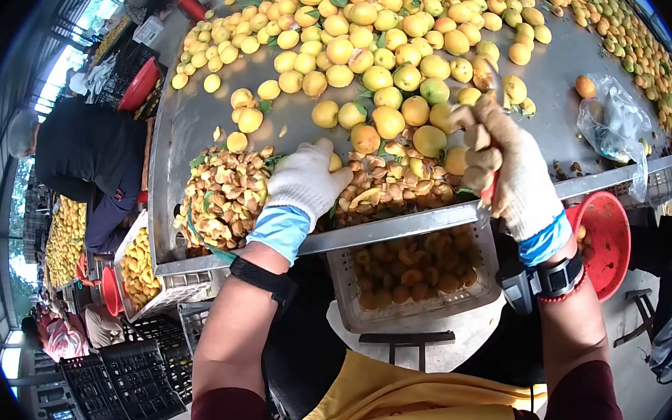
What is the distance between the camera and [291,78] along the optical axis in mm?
426

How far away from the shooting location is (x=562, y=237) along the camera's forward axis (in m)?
0.157

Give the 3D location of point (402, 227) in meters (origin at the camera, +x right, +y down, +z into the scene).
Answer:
(0.086, 0.022, 0.308)

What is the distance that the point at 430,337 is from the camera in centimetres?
67.1

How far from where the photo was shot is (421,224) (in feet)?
0.990

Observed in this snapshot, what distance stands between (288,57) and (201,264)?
1.492ft

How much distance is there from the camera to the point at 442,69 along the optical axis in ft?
1.122

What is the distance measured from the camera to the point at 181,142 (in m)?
0.558

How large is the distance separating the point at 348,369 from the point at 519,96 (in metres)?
0.548

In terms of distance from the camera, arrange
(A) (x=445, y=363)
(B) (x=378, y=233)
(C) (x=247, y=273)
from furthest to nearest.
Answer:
(A) (x=445, y=363) > (B) (x=378, y=233) > (C) (x=247, y=273)

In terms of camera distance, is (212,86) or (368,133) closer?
(368,133)

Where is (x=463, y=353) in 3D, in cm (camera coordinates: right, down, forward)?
(43.7, 49.2, 64.9)

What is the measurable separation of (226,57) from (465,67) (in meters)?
0.583

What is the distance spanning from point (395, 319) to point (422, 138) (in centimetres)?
36.2

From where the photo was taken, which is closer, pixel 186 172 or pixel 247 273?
pixel 247 273

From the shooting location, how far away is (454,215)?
0.944ft

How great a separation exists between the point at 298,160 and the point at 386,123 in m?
0.141

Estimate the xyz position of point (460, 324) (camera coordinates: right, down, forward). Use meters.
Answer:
(0.411, 0.376, 0.669)

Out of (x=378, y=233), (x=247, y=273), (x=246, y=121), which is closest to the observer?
(x=247, y=273)

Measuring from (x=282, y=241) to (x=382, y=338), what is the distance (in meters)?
0.627

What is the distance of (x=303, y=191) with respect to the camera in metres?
0.291

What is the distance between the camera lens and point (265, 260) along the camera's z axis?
0.261 meters

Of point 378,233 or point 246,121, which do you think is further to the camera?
point 246,121
